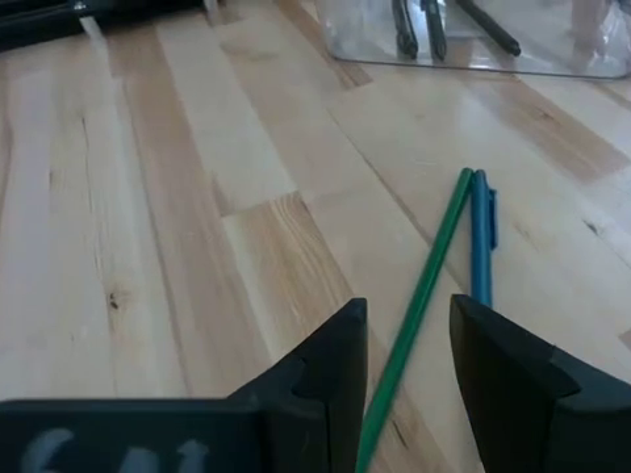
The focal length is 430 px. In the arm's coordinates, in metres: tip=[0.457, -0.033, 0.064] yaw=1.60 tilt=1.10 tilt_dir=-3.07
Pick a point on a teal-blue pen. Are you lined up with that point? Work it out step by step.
Teal-blue pen: pixel (481, 237)
Going straight down, the gripper lands at: (410, 414)
Gap right in the image ≈ 0.040 m
Gap up in the image ≈ 0.081 m
Image right, in the arm's axes = (cos(yaw), sin(yaw)) = (cos(1.60), sin(1.60)) = (-0.029, 1.000)
Image up, in the arm's axes = (-sin(yaw), cos(yaw)) = (-1.000, -0.029)
Move = gap right × image right + gap up × image up = 0.040 × (-0.029, 1.000) + 0.081 × (-1.000, -0.029) = (-0.082, 0.038) m
Target = tip + move = (0.457, -0.033) + (-0.082, 0.038) = (0.375, 0.005) m
Length of the move = √((-0.082)² + 0.038²) = 0.090 m
Lined up (within 0.02 m)? 0.090 ≥ 0.02, so no
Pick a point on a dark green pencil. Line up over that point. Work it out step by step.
Dark green pencil: pixel (427, 281)
Going straight down, the gripper lands at: (410, 414)
Gap right in the image ≈ 0.012 m
Gap up in the image ≈ 0.058 m
Image right, in the arm's axes = (cos(yaw), sin(yaw)) = (cos(1.60), sin(1.60)) = (-0.029, 1.000)
Image up, in the arm's axes = (-sin(yaw), cos(yaw)) = (-1.000, -0.029)
Move = gap right × image right + gap up × image up = 0.012 × (-0.029, 1.000) + 0.058 × (-1.000, -0.029) = (-0.058, 0.010) m
Target = tip + move = (0.457, -0.033) + (-0.058, 0.010) = (0.399, -0.023) m
Length of the move = √((-0.058)² + 0.010²) = 0.059 m
Lined up before moving (within 0.02 m)? 0.059 ≥ 0.02, so no
